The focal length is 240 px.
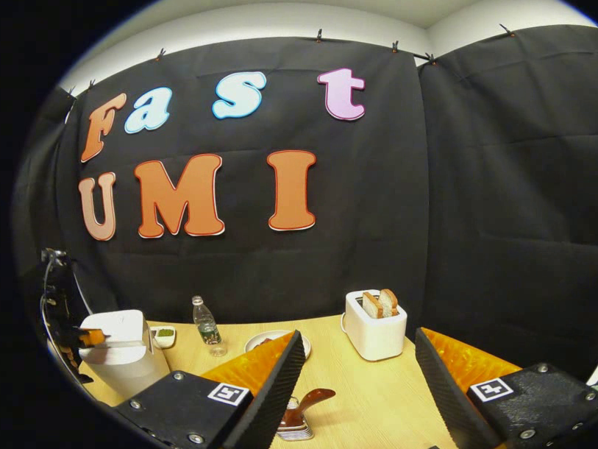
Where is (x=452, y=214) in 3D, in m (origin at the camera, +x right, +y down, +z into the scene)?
(0.565, -0.046, 0.741)

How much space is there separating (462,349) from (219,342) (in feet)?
2.311

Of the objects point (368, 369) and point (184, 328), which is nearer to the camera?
point (368, 369)

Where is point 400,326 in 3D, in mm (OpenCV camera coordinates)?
(236, 286, 489)

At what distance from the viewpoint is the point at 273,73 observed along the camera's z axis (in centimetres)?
74.4

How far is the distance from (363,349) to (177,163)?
89.5 cm

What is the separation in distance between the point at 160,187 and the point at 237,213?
0.324 m

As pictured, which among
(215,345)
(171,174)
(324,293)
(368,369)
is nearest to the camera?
(368,369)

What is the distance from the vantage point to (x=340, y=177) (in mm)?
832

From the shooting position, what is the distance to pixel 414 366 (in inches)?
17.78

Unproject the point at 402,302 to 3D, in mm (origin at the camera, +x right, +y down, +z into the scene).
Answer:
(449, 399, 928)

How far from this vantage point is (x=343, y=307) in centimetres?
91.6

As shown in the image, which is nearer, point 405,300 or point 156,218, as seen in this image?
point 156,218

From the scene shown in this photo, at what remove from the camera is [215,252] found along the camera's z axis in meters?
0.823

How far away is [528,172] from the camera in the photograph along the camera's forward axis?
1.439ft

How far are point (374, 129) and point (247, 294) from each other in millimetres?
866

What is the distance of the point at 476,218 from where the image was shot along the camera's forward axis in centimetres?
64.0

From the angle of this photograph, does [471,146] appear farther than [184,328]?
No

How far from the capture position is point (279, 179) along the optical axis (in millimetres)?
811

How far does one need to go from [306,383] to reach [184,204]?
2.415 ft

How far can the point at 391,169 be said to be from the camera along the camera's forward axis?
0.840 meters

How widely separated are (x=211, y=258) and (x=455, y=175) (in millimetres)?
972

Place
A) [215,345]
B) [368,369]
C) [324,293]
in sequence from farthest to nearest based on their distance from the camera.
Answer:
1. [324,293]
2. [215,345]
3. [368,369]
